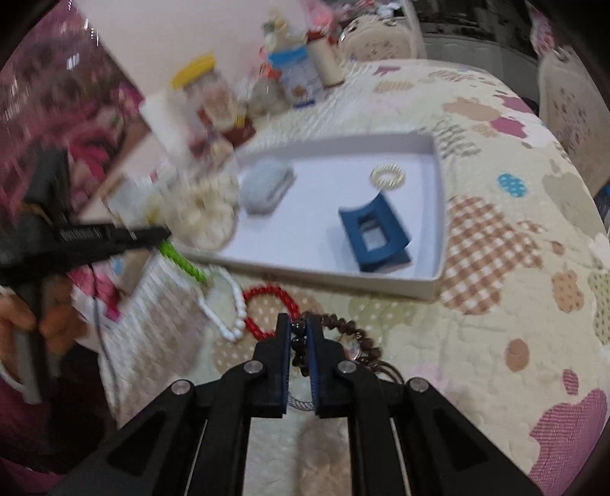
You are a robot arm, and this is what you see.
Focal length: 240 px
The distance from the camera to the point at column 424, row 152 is 0.246 m.
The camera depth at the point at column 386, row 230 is 0.183 m.
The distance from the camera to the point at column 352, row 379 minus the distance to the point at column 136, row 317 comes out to -0.243 m.
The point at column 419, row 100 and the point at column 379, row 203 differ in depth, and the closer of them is the point at column 379, row 203.
